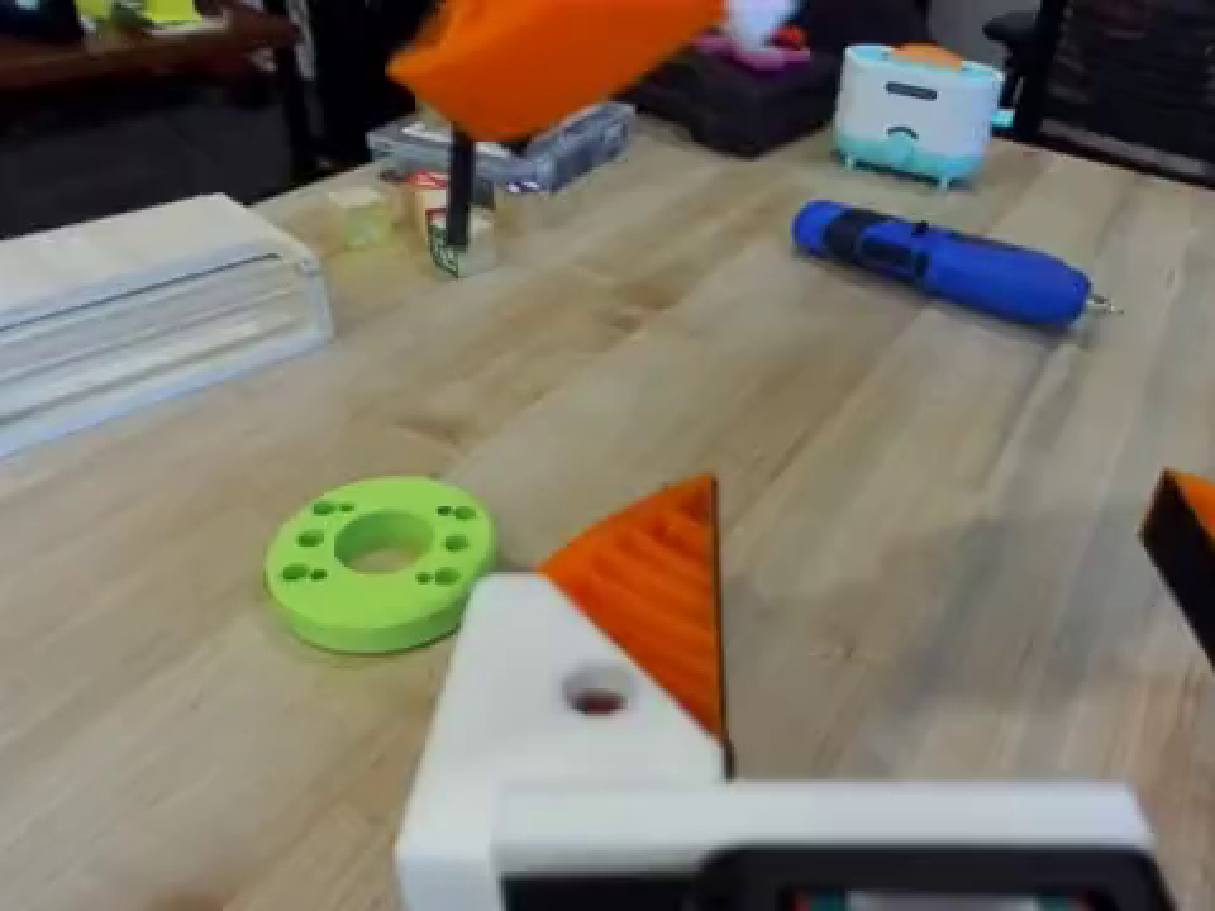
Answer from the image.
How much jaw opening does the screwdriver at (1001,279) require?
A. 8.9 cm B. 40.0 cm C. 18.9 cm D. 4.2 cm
D
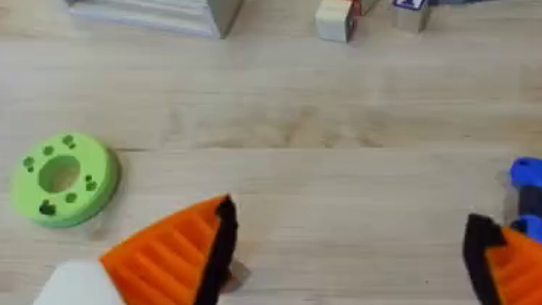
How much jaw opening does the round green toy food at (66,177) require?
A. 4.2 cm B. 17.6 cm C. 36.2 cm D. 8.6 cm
D
